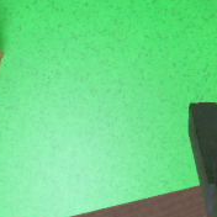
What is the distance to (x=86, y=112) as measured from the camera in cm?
23.9

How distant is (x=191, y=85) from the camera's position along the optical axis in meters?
0.23

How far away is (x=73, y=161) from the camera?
25.2 cm

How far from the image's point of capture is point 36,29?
0.717ft
